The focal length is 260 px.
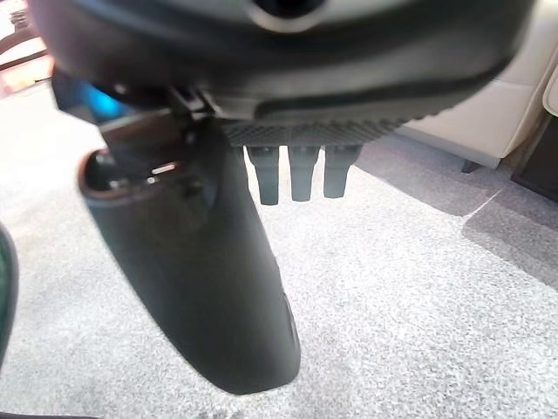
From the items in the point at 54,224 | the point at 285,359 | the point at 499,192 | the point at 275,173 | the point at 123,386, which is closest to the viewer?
the point at 285,359

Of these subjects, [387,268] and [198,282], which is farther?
[387,268]

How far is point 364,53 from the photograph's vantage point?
0.149 ft

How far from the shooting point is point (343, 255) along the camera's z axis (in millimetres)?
538

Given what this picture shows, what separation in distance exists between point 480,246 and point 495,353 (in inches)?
7.83

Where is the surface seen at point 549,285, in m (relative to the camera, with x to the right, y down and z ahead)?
(0.436, 0.107, 0.417)

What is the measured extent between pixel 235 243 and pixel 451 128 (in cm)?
68.3

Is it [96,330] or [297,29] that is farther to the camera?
[96,330]

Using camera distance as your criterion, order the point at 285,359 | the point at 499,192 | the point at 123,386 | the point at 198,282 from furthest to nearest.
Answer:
the point at 499,192
the point at 123,386
the point at 285,359
the point at 198,282

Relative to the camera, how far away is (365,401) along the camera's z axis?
363 mm

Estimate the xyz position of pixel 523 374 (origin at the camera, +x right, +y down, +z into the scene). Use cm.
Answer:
(33.0, 20.9, 34.7)

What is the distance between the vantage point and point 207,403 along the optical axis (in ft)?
1.28

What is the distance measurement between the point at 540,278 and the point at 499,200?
7.80 inches

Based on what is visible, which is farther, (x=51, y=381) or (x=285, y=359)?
(x=51, y=381)

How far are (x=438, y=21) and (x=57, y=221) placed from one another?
102.6 cm

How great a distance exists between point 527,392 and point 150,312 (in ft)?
1.60

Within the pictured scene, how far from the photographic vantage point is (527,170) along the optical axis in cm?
55.2

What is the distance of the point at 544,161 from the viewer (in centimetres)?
51.5

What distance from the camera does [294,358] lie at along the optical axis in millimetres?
94

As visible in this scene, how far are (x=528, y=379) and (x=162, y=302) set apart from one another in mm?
494

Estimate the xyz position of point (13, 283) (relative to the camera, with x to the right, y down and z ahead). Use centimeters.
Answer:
(-16.3, 4.0, 16.1)

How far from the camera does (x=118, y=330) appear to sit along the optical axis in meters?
0.50

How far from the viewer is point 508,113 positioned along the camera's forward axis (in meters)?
0.48
